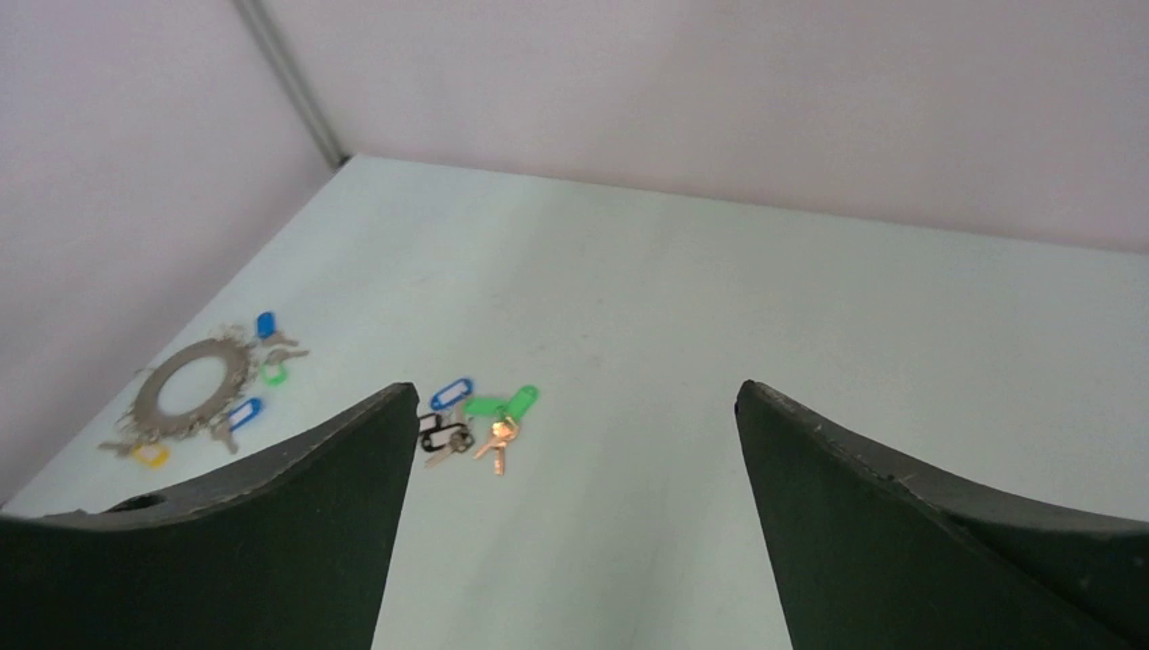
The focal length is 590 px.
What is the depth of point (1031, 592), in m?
0.055
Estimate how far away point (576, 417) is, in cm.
57.1
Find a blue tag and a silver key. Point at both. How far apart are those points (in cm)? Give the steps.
Blue tag: pixel (457, 392), depth ≈ 61.0 cm
Silver key: pixel (461, 440), depth ≈ 57.2 cm
Offset in the image plane ≈ 4.5 cm
Depth offset = 61.0 − 57.2 = 3.8 cm
Straight-line distance = √(offset in the image plane² + depth offset²) = √(4.5² + 3.8²) = 5.9 cm
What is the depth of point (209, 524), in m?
0.065
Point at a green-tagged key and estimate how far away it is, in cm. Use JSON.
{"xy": [525, 398], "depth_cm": 59.1}
